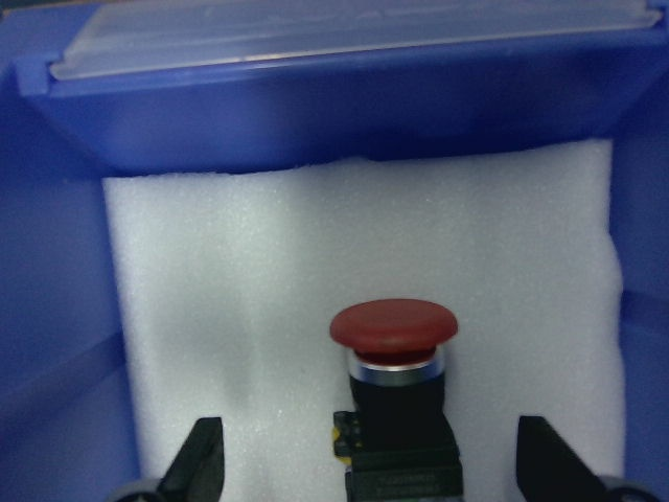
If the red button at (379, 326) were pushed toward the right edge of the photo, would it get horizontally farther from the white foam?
yes
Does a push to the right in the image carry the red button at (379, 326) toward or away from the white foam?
away from
